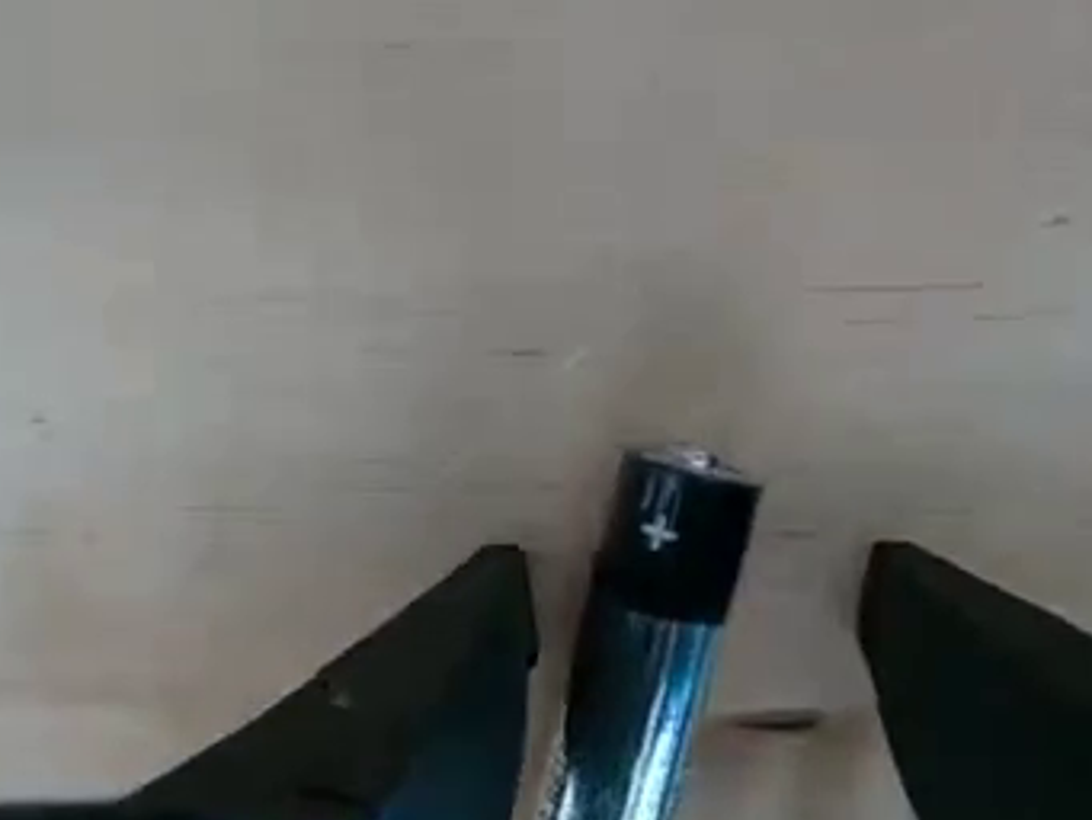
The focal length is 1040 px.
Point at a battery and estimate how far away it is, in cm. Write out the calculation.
Pixel: (674, 539)
Endpoints: (571, 684), (695, 717)
Apparent span = sqrt((695 - 571)^2 + (717 - 684)^2) = 128 px
Physical span: about 1.3 cm
Distance from the camera = focal length * physical span / apparent span = 1040 * 1.3 / 128 = 10.6 cm
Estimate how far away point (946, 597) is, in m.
0.088
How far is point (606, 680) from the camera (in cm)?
10.3
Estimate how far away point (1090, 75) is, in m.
0.106
